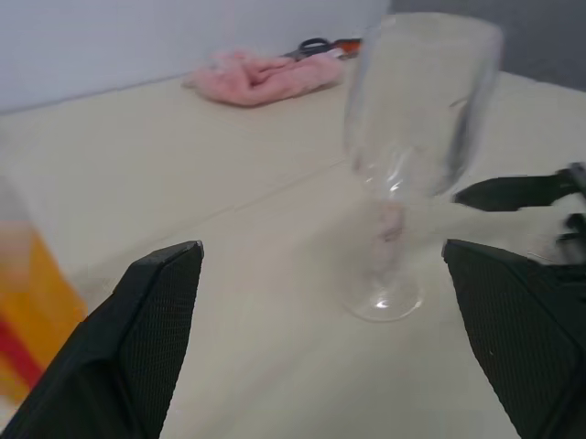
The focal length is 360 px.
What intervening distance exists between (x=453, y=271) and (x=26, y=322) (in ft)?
0.604

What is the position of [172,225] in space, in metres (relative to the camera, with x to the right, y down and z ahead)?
(-0.104, 0.003, 0.313)

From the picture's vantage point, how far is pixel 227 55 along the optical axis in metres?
0.590

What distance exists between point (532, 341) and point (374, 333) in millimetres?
175

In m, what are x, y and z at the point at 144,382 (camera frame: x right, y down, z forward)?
(-0.027, 0.029, 0.065)

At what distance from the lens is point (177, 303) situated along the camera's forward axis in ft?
0.268

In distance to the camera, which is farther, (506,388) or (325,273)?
(325,273)

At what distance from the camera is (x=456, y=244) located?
0.325 feet

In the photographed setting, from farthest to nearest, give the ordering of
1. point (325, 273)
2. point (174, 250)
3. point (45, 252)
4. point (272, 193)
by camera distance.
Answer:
point (272, 193) → point (325, 273) → point (45, 252) → point (174, 250)

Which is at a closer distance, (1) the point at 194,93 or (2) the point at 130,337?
(2) the point at 130,337

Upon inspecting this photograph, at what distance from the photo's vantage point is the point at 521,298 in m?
0.070

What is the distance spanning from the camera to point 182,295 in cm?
8.5

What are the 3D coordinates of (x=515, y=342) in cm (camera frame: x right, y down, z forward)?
(4.5, 2.4, 7.2)

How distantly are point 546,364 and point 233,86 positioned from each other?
50.2 centimetres

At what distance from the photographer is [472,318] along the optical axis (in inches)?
3.50

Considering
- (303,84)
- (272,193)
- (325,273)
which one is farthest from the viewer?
(303,84)

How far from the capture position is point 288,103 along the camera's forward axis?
52.8 centimetres

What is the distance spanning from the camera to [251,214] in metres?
0.327

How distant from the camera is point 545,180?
243 millimetres

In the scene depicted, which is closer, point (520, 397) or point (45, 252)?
point (520, 397)

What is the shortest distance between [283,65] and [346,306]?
0.444 meters

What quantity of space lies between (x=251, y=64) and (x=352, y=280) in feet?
1.273

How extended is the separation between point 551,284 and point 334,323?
0.182 metres
